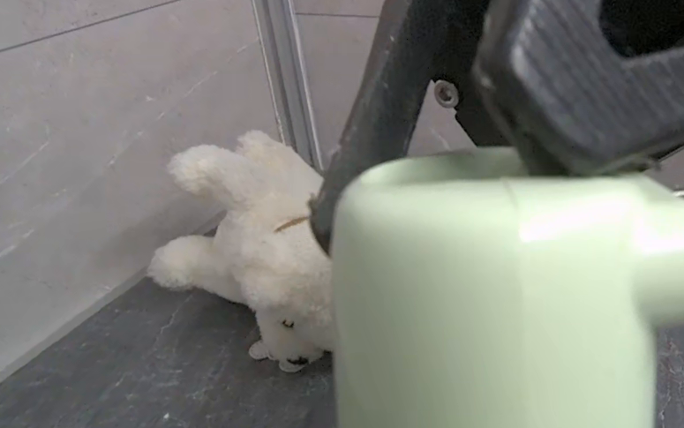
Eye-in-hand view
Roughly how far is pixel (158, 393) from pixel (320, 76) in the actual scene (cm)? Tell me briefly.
A straight line from pixel (158, 393) to pixel (320, 76) would be 46.4 cm long.
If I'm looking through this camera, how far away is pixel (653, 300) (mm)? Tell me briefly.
Measured from the camera, pixel (653, 300) is 55 mm away.
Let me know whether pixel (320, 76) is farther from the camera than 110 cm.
no
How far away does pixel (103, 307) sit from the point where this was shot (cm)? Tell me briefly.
From the viewpoint of this photo, pixel (103, 307) is 64.7 cm away.
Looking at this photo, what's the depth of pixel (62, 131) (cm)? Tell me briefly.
The distance between the lens and pixel (62, 131) is 63.3 cm.
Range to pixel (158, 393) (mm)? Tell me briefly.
The camera sees pixel (158, 393) at a depth of 530 mm.
